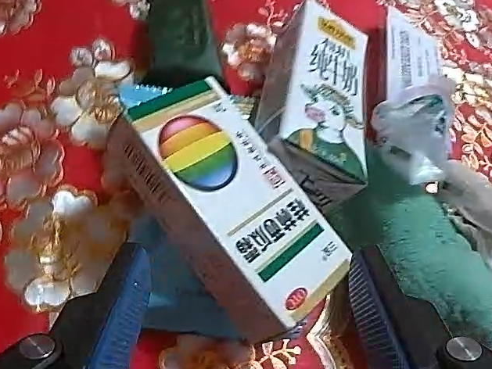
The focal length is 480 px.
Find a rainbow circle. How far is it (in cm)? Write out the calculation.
Location: (196, 148)
Endpoints: (168, 122), (228, 183)
Apparent size = √((228 - 168)² + (183 - 122)²) = 86 px
True size ≈ 3.3 cm
Distance from the camera = focal length × true size / apparent size = 480 × 3.3 / 86 = 18.4 cm
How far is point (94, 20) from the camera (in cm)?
29.1
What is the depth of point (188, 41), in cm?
26.3
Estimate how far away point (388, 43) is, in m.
0.311
